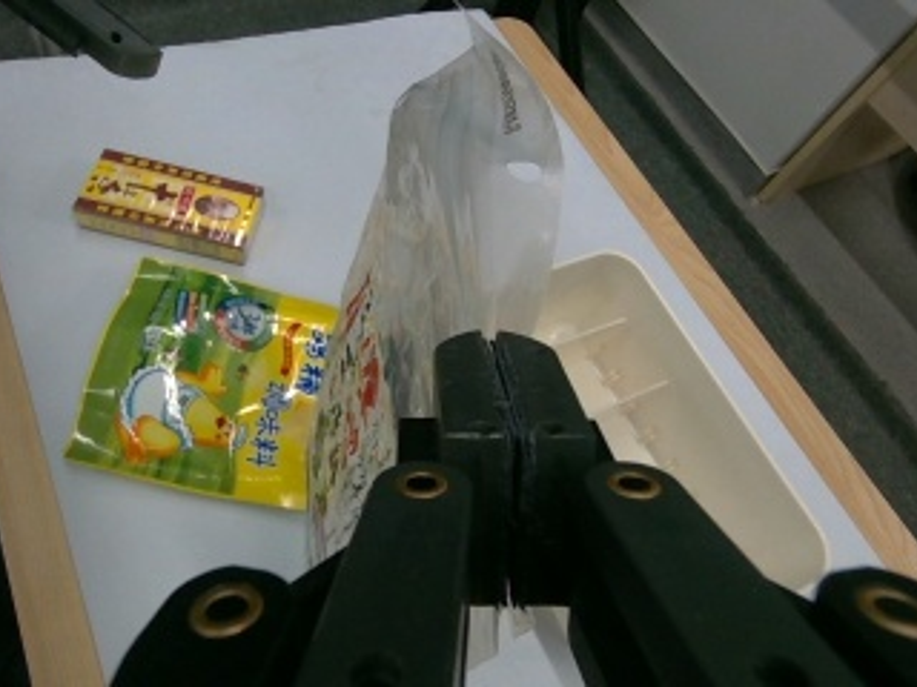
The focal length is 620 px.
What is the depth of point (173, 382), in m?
0.384
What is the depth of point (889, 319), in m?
1.439
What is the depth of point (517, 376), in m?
0.094
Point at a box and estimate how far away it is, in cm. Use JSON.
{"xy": [150, 201], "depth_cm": 44.4}
